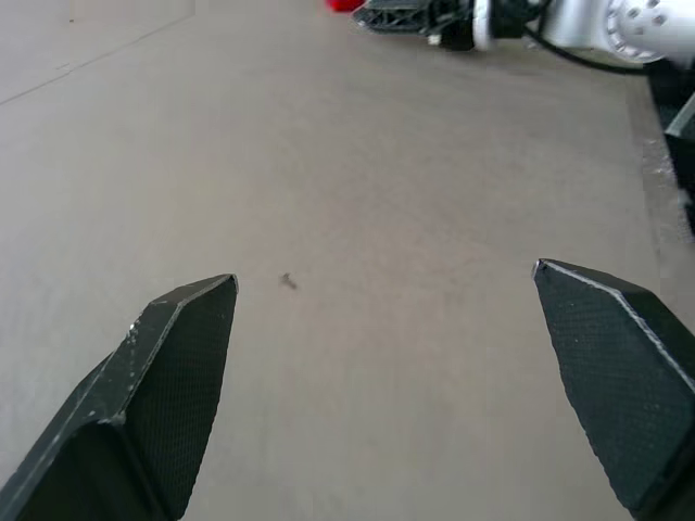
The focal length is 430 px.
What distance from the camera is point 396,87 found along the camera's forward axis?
0.316 meters

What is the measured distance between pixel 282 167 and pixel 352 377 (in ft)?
0.440

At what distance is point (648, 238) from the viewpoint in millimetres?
221

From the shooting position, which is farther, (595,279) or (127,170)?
(127,170)

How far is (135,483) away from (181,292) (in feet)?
0.109

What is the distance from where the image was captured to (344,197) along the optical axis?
0.749 ft

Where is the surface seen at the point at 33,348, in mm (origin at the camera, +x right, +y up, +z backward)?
(-117, -33, -158)

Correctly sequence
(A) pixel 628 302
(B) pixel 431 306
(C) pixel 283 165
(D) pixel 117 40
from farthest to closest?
(D) pixel 117 40
(C) pixel 283 165
(B) pixel 431 306
(A) pixel 628 302

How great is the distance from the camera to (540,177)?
0.253 m

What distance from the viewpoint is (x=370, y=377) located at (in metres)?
0.158

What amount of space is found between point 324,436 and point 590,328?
0.094m

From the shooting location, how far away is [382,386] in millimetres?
156

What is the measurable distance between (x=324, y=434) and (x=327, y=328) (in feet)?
0.140

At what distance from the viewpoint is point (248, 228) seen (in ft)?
0.683

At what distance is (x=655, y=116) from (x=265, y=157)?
0.931 ft

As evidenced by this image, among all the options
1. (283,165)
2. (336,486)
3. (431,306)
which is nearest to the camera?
(336,486)

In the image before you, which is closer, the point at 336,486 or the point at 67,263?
the point at 336,486

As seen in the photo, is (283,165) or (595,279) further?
(283,165)

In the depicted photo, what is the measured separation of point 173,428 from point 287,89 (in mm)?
283

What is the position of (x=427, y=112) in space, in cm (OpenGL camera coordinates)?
(5.5, 10.3, -29.5)

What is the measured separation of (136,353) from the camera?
2.52 inches

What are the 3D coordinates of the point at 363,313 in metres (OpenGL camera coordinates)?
(0.007, -0.021, -0.178)

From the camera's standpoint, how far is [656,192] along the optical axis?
247 millimetres
